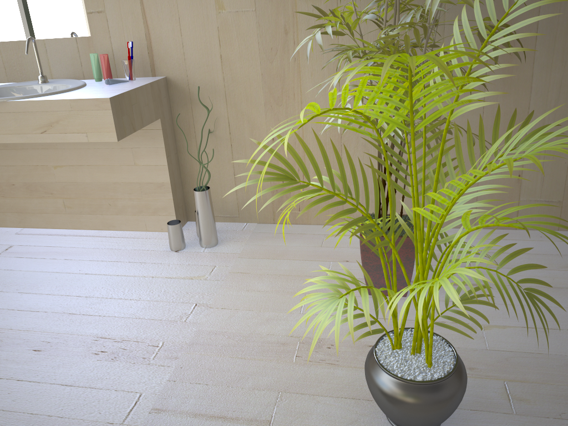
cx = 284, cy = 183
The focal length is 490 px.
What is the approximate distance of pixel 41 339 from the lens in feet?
5.78

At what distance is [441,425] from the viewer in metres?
1.30

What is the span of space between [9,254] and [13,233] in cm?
27

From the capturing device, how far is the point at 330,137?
2329mm

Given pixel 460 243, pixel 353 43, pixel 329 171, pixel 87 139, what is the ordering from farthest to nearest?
pixel 353 43 > pixel 87 139 > pixel 460 243 > pixel 329 171

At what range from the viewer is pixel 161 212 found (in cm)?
250

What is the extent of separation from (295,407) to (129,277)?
105 centimetres

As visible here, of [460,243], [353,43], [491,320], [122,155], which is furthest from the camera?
[122,155]

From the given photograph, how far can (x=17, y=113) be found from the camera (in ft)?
6.57

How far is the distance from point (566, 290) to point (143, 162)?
1.91 meters

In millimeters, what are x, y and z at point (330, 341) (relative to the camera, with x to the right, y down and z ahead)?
(155, 530, 1647)

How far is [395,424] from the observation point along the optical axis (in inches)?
50.1

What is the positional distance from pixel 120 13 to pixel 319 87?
101 centimetres

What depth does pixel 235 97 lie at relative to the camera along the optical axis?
235 centimetres

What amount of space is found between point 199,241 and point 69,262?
0.61 m

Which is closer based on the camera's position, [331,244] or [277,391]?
[277,391]

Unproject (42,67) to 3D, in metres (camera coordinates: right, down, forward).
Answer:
(-1.23, -0.59, 2.50)

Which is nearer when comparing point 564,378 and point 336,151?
point 336,151

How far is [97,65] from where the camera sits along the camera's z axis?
234 centimetres

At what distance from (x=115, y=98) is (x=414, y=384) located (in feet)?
4.87

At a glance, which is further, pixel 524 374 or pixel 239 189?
pixel 239 189

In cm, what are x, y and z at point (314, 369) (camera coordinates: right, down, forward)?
(10, 58, 153)

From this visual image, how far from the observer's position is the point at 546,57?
203cm
